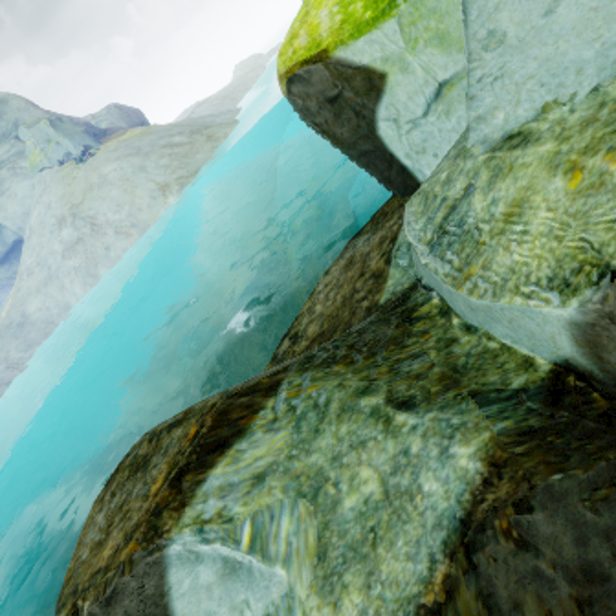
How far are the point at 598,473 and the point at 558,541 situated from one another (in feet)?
0.64

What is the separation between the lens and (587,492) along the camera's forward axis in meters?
1.38

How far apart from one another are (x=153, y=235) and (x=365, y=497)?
4180 centimetres

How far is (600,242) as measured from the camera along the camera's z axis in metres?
1.53

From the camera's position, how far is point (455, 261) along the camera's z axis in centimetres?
231

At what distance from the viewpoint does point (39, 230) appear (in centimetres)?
4734

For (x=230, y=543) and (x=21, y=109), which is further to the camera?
(x=21, y=109)

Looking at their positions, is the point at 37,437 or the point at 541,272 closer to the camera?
the point at 541,272

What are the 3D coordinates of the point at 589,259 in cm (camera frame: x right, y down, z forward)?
(80, -14, 155)

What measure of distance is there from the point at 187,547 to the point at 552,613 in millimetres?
1323

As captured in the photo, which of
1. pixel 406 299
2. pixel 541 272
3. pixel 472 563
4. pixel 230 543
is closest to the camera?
pixel 472 563

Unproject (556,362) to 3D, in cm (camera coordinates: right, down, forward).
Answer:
(77, 17, 172)

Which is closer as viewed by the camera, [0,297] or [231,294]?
[231,294]

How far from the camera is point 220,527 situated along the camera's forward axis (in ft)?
7.17

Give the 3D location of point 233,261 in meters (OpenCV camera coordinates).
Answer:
(-4.02, -2.77, 34.86)

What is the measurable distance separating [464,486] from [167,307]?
3411cm

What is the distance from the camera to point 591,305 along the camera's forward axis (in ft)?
4.90

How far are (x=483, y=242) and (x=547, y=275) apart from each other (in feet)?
1.55

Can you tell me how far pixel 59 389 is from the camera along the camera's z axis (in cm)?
3296

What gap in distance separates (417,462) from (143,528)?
1167 millimetres

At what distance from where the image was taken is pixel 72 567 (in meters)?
2.80

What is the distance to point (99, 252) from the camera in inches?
1696

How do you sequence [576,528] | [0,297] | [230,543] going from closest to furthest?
[576,528] → [230,543] → [0,297]
